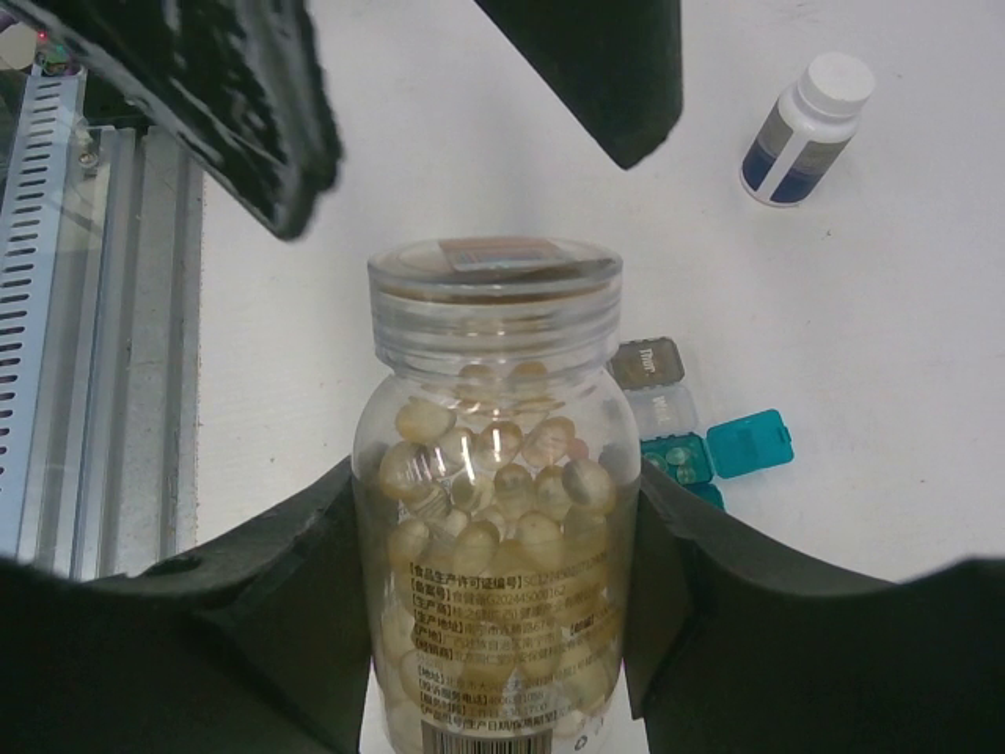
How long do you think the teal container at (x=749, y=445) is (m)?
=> 0.040m
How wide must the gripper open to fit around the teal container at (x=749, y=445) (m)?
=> 0.027m
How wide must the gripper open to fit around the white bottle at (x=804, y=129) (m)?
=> 0.050m
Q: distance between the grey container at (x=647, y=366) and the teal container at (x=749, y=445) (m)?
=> 0.068m
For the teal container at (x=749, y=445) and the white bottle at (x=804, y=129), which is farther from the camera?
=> the white bottle
